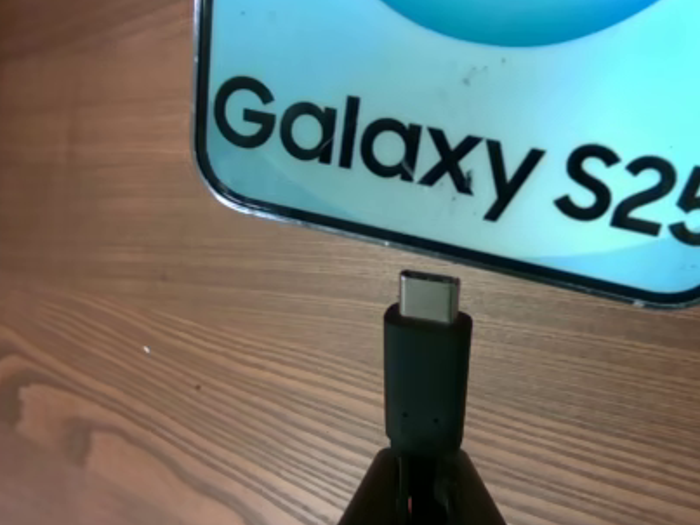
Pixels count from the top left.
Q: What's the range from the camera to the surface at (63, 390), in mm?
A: Depth: 548 millimetres.
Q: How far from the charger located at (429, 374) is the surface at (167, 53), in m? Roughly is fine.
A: I get 0.47 metres.
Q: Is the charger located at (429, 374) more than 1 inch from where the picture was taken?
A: yes
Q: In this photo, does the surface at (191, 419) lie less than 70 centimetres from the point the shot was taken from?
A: yes
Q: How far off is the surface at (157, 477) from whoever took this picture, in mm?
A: Maybe 459 millimetres.
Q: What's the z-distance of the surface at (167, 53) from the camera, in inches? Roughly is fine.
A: The depth is 19 inches.
